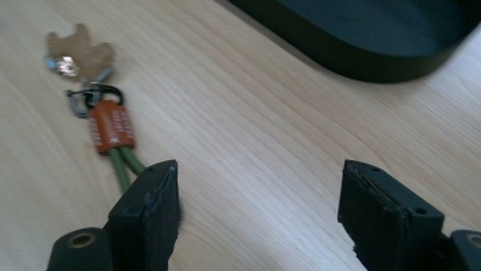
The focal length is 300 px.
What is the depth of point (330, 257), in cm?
17.5
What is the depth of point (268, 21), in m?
0.24
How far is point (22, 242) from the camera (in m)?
0.18
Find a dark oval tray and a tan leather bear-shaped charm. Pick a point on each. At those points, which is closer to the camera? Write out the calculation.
Dark oval tray: pixel (380, 40), depth ≈ 23.8 cm
Tan leather bear-shaped charm: pixel (81, 62), depth ≈ 21.5 cm
Depths: 21.5 < 23.8
Answer: tan leather bear-shaped charm
